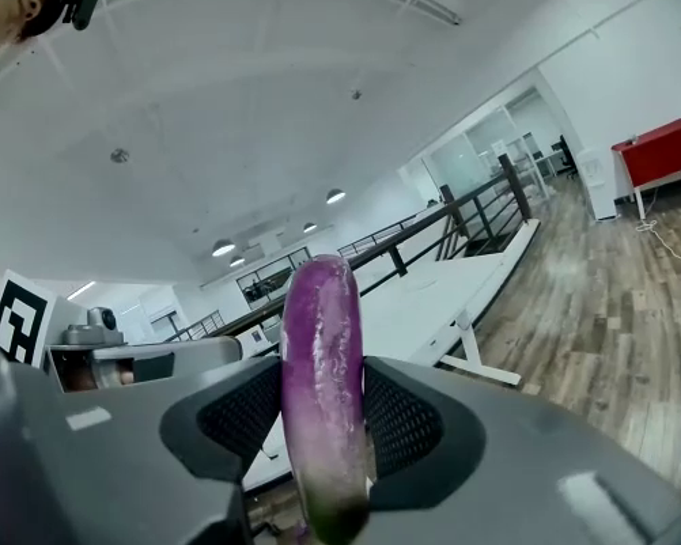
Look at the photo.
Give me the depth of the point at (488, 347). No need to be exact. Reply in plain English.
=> Around 5 feet.
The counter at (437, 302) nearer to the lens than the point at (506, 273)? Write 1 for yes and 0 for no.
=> 1
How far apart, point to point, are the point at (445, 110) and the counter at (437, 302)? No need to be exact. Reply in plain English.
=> roughly 13 feet
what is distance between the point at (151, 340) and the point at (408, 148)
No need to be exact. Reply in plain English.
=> ~26 feet
